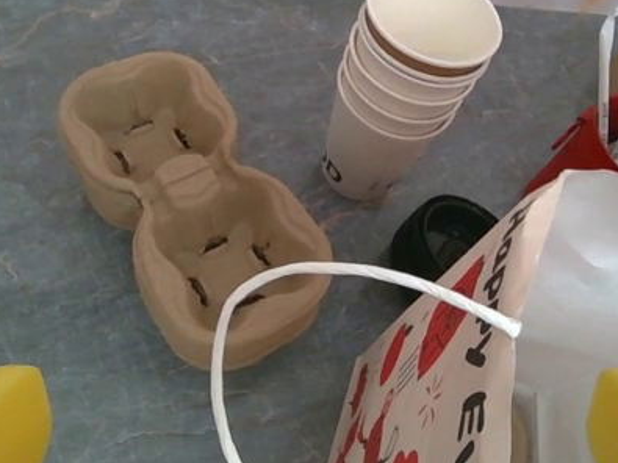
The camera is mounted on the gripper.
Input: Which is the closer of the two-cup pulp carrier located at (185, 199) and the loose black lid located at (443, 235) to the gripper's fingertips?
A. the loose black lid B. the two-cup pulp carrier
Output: B
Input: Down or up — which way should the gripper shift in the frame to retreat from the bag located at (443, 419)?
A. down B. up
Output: B
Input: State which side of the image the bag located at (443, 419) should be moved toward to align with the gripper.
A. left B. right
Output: A
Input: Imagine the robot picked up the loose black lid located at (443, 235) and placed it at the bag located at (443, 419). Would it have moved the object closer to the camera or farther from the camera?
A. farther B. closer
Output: B
